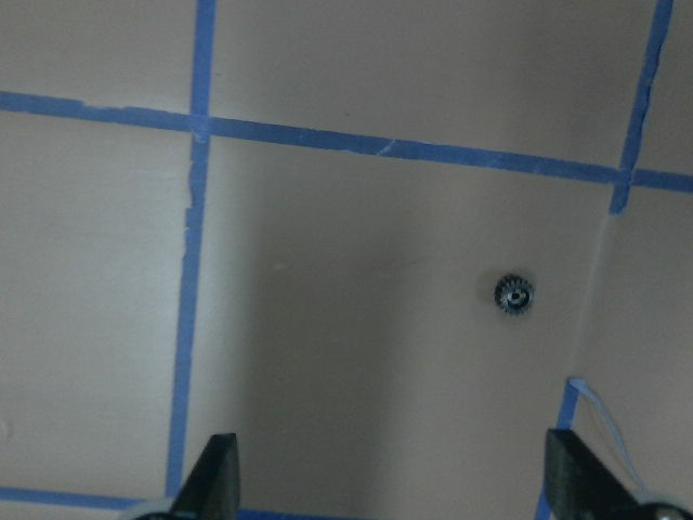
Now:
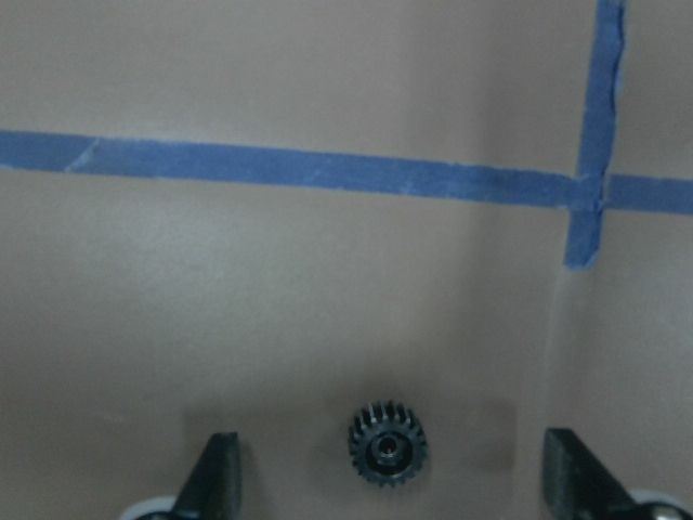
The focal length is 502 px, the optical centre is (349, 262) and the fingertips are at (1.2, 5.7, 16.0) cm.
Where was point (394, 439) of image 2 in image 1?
[518, 293]
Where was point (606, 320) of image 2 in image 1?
[627, 243]
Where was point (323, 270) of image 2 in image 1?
[491, 210]
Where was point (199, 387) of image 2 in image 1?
[425, 264]
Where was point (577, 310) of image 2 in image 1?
[612, 235]
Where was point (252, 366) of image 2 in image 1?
[452, 255]
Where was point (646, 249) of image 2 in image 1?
[651, 208]
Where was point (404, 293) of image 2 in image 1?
[529, 223]
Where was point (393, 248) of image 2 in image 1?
[526, 201]
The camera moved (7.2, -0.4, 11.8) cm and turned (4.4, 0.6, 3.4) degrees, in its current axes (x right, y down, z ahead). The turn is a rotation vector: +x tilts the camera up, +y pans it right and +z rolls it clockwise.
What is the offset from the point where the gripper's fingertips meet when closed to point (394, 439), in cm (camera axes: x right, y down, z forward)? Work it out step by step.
In image 1: (518, 293)
Lens distortion: small
Corrected for the turn = (518, 293) rotated by (-4.4, -0.6, -3.4) degrees = (516, 322)
Disparity in x = 516 - 394 = 122 px
Pixels from centre = 516 - 349 = 167 px
Depth = (focal length * move right - pixels from centre * move ahead) / disparity = (502 * 7.2 - 167 * 11.8) / 122 = (3614.4 - 1970.6) / 122 = 1643.8 / 122 = 13.5 cm
Right of the camera = (x - centre x) * depth / focal length = (394 - 349) * 13.5 / 502 = 1.2 cm
Down from the camera = (y - centre y) * depth / focal length = (439 - 262) * 13.5 / 502 = 4.8 cm
Offset = (right, down, depth) - fingertips = (1.2, 4.8, 13.5) - (1.2, 5.7, 16.0) = (0.0, -0.9, -2.5) cm
Between the fingers? maybe
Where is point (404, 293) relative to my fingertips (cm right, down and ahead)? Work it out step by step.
In image 1: (529, 223)
Lens distortion: small
Corrected for the turn = (529, 223) rotated by (-4.4, -0.6, -3.4) degrees = (521, 251)
Disparity in x = 521 - 404 = 117 px
Pixels from centre = 521 - 349 = 172 px
Depth = (focal length * move right - pixels from centre * move ahead) / disparity = (502 * 7.2 - 172 * 11.8) / 117 = (3614.4 - 2029.6) / 117 = 1584.8 / 117 = 13.5 cm
Right of the camera = (x - centre x) * depth / focal length = (404 - 349) * 13.5 / 502 = 1.5 cm
Down from the camera = (y - centre y) * depth / focal length = (293 - 262) * 13.5 / 502 = 0.8 cm
Offset = (right, down, depth) - fingertips = (1.5, 0.8, 13.5) - (1.2, 5.7, 16.0) = (0.3, -4.9, -2.5) cm
Between the fingers? no
